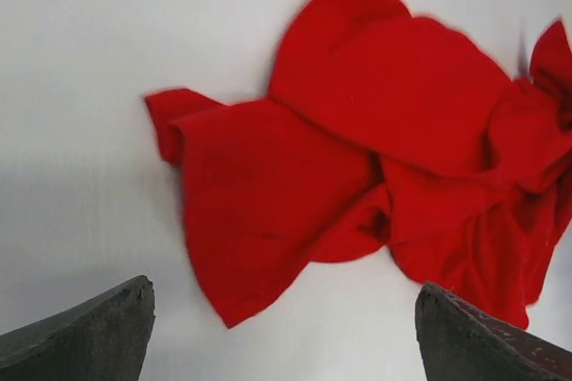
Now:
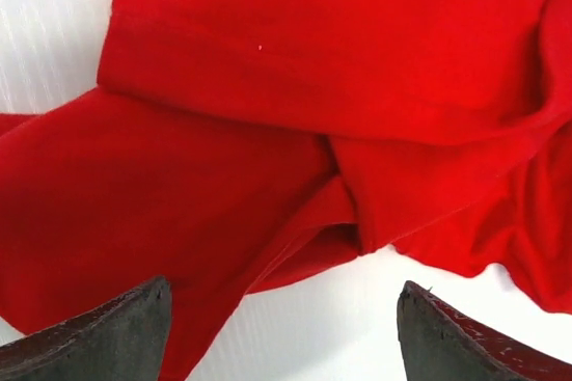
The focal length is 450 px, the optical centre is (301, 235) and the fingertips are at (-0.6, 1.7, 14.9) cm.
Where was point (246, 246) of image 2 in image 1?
[320, 222]
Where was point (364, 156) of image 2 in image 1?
[397, 174]
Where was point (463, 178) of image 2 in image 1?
[446, 205]
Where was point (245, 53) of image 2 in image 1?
[341, 94]
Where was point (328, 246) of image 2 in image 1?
[364, 238]
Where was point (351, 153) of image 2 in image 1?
[391, 169]
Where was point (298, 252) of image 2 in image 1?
[348, 235]
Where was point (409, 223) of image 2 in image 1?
[417, 229]
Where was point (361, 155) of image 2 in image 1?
[396, 172]
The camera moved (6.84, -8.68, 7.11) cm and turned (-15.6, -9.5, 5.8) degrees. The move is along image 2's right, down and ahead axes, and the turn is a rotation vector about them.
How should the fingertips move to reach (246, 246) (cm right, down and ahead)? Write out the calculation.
Same point in image 1: (320, 222)
Lens distortion: small
With the camera's turn undone = (320, 222) rotated by (15.6, 9.5, -5.8) degrees = (391, 87)
Shift in y = 87 - 246 = -159 px
Pixels from centre = 87 - 235 = -148 px
Depth = (focal length * move down - pixels from centre * move ahead) / shift = (450 * (-8.68) - (-148) * 7.11) / (-159) = (-3906 - (-1052.28)) / (-159) = -2853.72 / (-159) = 17.9 cm
Right of the camera = (x - centre x) * depth / focal length = (246 - 301) * 17.9 / 450 = -2.2 cm
Down from the camera = (y - centre y) * depth / focal length = (246 - 235) * 17.9 / 450 = 0.4 cm
From the fingertips = (right, down, depth) - fingertips = (-2.2, 0.4, 17.9) - (-0.6, 1.7, 14.9) = (-1.6, -1.3, 3.0) cm
Would closing now pinch that exact spot? no
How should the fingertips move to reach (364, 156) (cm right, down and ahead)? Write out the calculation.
Same point in image 1: (397, 174)
Lens distortion: small
With the camera's turn undone = (397, 174) rotated by (15.6, 9.5, -5.8) degrees = (476, 19)
Shift in y = 19 - 156 = -137 px
Pixels from centre = 19 - 235 = -216 px
Depth = (focal length * move down - pixels from centre * move ahead) / shift = (450 * (-8.68) - (-216) * 7.11) / (-137) = (-3906 - (-1535.76)) / (-137) = -2370.24 / (-137) = 17.3 cm
Right of the camera = (x - centre x) * depth / focal length = (364 - 301) * 17.3 / 450 = 2.4 cm
Down from the camera = (y - centre y) * depth / focal length = (156 - 235) * 17.3 / 450 = -3.0 cm
From the fingertips = (right, down, depth) - fingertips = (2.4, -3.0, 17.3) - (-0.6, 1.7, 14.9) = (3.0, -4.7, 2.4) cm
Would closing now pinch that exact spot? no
